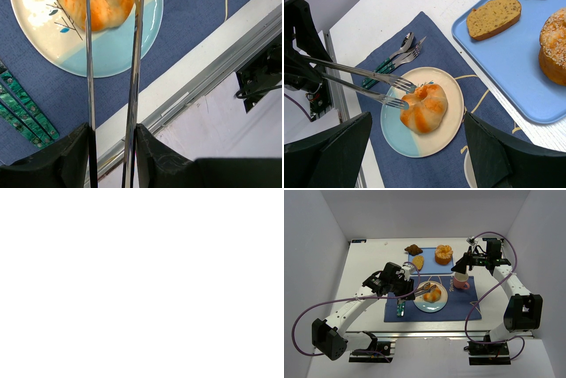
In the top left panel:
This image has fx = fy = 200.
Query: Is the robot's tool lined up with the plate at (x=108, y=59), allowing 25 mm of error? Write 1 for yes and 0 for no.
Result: 0
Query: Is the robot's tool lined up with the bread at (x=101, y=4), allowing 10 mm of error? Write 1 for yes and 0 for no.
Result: 0
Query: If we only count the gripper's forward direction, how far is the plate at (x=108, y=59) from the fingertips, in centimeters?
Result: 15.8 cm
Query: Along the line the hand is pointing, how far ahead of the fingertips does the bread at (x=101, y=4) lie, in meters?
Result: 0.163 m
